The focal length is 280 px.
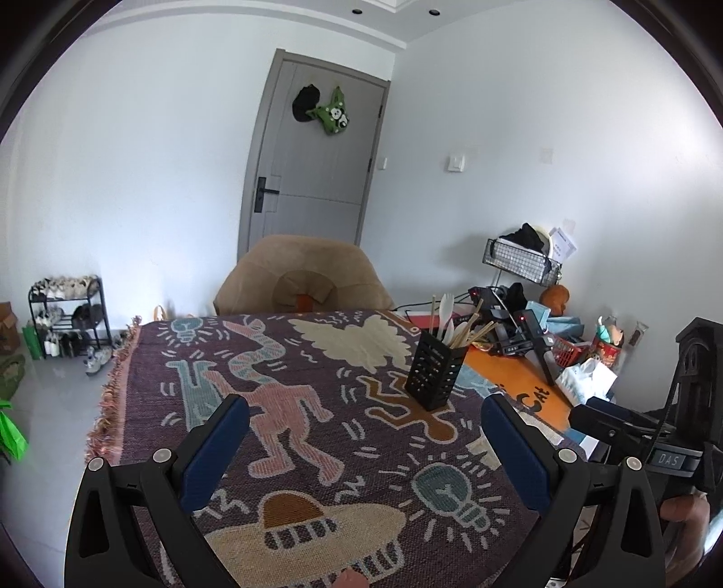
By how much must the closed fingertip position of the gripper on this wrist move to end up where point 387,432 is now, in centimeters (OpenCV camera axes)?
(3.4, 13.7, 25.1)

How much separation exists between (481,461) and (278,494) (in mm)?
283

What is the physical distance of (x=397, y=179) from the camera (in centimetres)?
157.7

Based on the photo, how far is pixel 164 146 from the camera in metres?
1.11

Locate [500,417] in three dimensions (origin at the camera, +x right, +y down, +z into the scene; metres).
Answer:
(0.051, 0.038, 0.090)

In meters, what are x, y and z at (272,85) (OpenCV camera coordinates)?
(-0.574, -1.438, 1.231)

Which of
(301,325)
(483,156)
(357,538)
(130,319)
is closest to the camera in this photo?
(357,538)

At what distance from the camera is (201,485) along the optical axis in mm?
65

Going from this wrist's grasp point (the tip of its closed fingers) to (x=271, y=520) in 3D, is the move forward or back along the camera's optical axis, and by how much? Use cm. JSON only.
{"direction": "forward", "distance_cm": 8.9}

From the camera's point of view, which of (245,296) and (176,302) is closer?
(245,296)

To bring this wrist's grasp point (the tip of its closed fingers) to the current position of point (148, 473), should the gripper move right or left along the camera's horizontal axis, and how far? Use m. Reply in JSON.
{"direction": "left", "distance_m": 0.062}

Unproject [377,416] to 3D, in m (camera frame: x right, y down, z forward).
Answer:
(0.021, 0.157, 0.411)

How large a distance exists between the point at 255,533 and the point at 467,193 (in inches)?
52.72

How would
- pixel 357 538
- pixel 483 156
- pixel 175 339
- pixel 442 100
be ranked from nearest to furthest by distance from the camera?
pixel 357 538 < pixel 175 339 < pixel 483 156 < pixel 442 100

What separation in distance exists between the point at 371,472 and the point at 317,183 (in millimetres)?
1784

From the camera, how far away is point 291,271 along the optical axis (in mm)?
873

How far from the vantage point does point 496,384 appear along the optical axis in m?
0.56

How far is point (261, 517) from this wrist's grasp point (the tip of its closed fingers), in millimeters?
224

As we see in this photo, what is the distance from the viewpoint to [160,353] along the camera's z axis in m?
0.42

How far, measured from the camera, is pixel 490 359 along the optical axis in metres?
0.67

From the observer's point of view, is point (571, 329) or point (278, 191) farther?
point (278, 191)

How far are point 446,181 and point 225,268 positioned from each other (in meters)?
1.43

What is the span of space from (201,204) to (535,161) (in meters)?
1.76

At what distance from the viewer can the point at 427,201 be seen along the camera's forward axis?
54.01 inches

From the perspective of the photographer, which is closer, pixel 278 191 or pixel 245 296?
pixel 245 296

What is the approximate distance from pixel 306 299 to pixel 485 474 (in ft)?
2.40

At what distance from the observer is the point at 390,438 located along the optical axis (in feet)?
1.21
